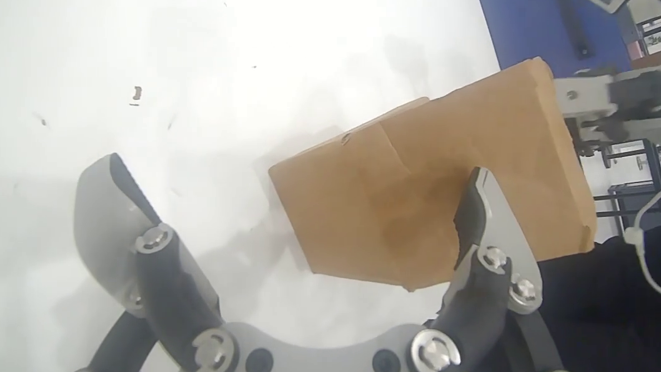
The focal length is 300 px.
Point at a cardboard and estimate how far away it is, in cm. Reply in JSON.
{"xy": [371, 199], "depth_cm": 14.9}
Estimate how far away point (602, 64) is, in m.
0.446
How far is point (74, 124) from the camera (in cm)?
14.1
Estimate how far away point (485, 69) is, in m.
0.449
